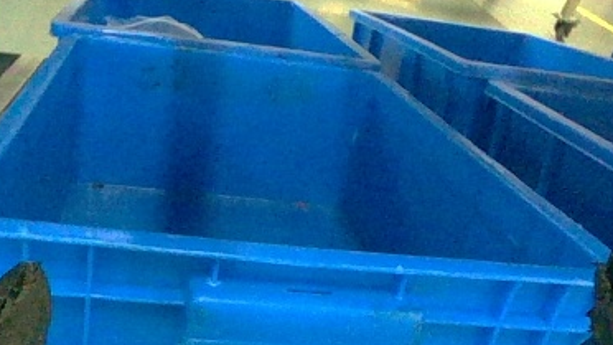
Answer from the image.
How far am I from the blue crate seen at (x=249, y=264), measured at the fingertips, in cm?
17.1 cm
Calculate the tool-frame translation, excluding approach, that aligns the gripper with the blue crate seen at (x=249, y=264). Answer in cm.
left 0.2 cm and down 9.7 cm
